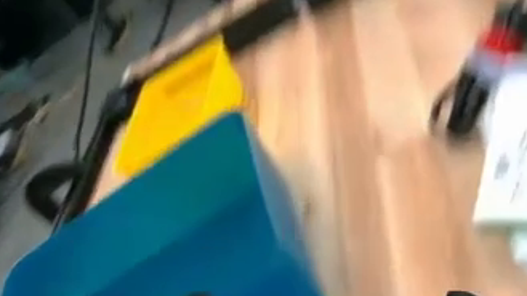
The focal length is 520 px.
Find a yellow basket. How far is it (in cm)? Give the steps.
Pixel: (194, 90)
Edge pixels: (121, 139), (233, 67)
Size in the image = sqrt((233 - 121)**2 + (139 - 67)**2) = 133 px
Physical size ~ 14.0 cm
Distance = focal length * physical size / size in the image = 520 * 14.0 / 133 = 54.7 cm
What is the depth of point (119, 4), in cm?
494.8
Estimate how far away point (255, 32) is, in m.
0.636
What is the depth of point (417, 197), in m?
0.328
